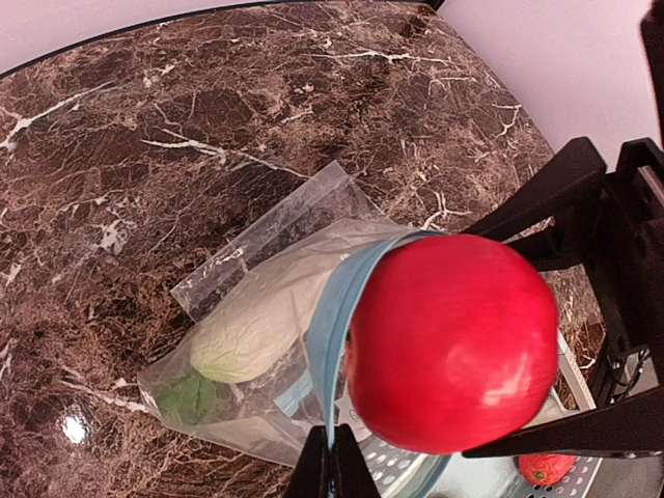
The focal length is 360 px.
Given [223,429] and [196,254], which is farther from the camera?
[196,254]

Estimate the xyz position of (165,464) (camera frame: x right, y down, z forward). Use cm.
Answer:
(-11.2, 15.1, 20.4)

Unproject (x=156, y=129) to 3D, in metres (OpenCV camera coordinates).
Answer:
(-0.154, -0.112, 0.291)

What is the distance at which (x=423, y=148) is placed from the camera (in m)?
0.41

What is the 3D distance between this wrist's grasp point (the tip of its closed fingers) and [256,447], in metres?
0.17

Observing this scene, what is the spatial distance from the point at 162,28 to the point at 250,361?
38.1 centimetres

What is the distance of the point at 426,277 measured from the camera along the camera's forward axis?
0.302ft

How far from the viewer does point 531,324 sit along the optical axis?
80 mm

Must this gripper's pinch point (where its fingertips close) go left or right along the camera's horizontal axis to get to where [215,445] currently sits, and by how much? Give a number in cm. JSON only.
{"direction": "left", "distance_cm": 8.0}

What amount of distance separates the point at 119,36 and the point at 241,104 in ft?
0.59

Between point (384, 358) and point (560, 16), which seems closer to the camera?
point (384, 358)

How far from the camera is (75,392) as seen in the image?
0.20 metres

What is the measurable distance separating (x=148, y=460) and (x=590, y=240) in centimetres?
29.6

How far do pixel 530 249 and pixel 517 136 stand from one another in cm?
49.1

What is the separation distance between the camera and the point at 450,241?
0.10 meters

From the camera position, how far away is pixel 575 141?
106mm

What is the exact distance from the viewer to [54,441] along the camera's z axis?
17.8cm

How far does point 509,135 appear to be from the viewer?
1.691ft

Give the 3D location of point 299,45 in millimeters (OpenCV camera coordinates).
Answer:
(-30, -261, 401)

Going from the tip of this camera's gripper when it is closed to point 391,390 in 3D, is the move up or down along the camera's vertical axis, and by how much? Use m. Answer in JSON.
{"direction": "up", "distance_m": 0.018}

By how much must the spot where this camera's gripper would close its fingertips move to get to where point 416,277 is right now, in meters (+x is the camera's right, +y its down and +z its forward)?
(0.023, -0.047, 0.001)

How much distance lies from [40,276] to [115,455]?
0.14 m

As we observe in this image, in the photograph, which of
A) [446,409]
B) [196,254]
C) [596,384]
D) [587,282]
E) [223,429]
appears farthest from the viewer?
[587,282]

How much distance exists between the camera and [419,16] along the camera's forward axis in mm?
567

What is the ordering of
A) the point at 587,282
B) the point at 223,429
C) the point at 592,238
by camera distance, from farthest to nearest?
the point at 587,282 → the point at 223,429 → the point at 592,238

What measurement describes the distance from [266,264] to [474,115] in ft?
1.36
